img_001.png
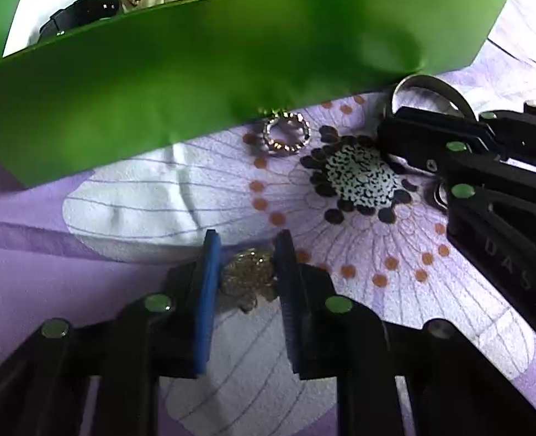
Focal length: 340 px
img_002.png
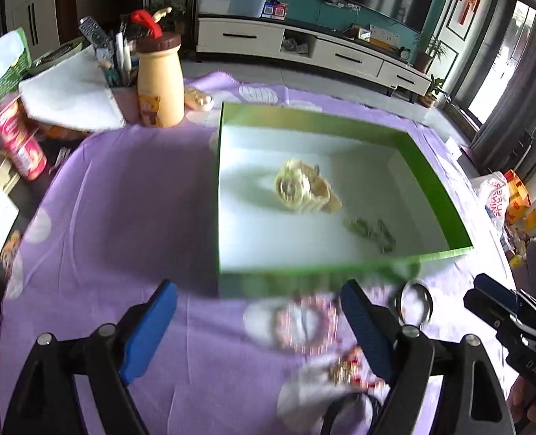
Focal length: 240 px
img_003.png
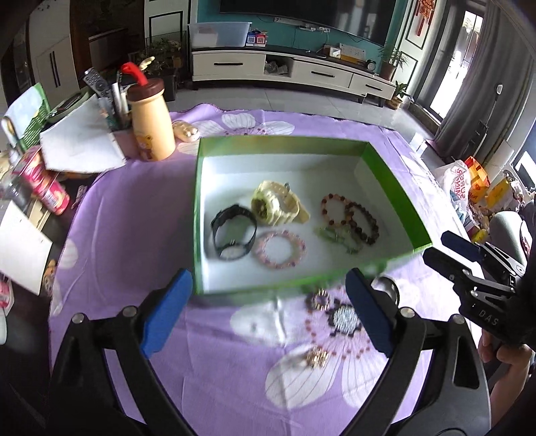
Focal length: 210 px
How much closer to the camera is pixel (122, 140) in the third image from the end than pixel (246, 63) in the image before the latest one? 56.3 inches
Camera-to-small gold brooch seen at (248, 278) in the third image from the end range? 4.9 inches
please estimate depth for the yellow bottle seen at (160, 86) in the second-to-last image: 10.6 inches
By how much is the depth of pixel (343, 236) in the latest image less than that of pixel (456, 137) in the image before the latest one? 60.0 inches
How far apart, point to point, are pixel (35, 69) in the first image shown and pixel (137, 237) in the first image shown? 3.0 inches
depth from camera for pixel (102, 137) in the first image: 4.9 inches
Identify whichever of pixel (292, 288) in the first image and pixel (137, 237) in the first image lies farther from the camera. pixel (137, 237) in the first image
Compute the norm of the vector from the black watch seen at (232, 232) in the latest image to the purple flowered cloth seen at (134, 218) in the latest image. 5.8 inches
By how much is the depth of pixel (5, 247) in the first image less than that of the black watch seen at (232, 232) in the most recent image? 5.5 inches
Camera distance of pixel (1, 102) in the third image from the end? 3.3 inches
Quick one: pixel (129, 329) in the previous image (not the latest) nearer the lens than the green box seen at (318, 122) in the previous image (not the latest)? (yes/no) yes
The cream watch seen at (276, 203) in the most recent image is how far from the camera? 9.7 inches
